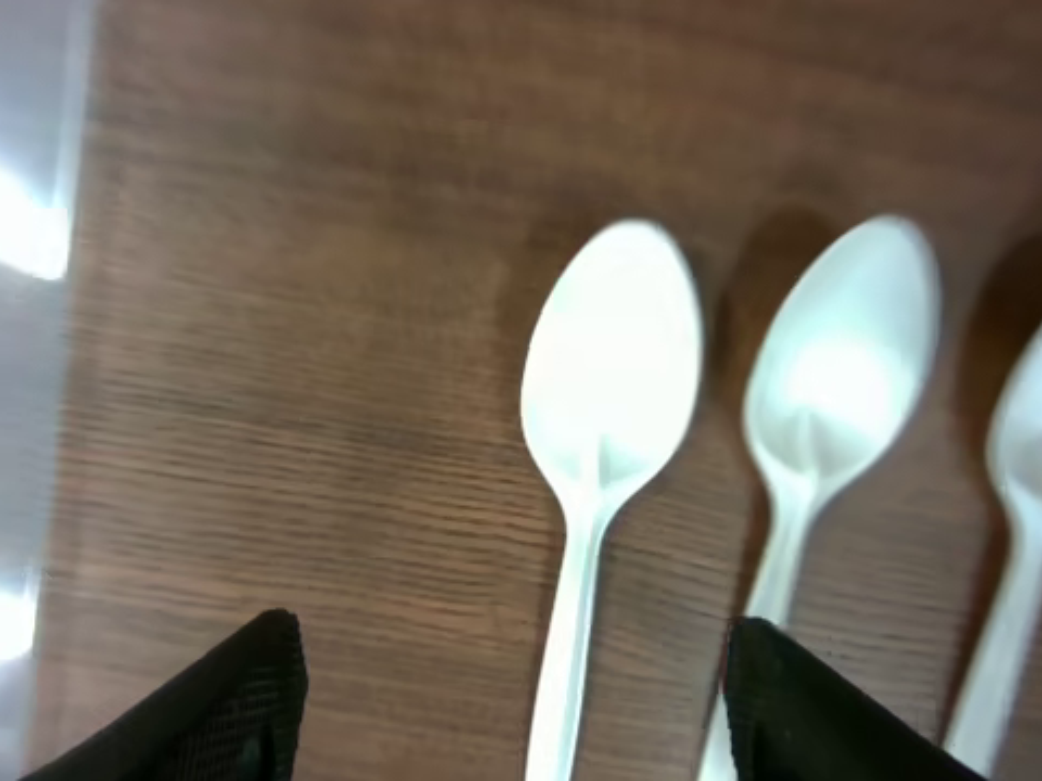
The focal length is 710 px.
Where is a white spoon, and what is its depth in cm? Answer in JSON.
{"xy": [845, 361], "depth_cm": 15.3}
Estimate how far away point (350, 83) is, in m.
0.153
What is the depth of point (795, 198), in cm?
15.8
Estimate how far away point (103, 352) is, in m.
0.163
